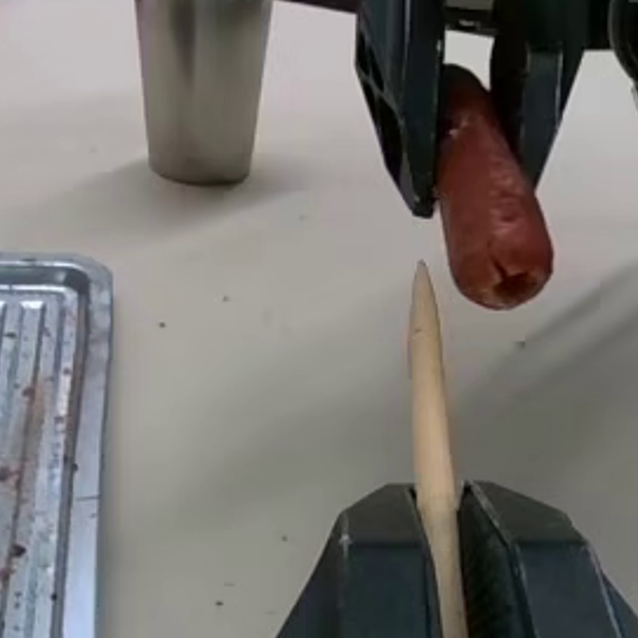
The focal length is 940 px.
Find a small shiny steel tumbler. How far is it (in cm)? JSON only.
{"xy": [203, 62], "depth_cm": 38.6}
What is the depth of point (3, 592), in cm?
21.9
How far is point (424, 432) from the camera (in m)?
0.119
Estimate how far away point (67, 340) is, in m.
0.300
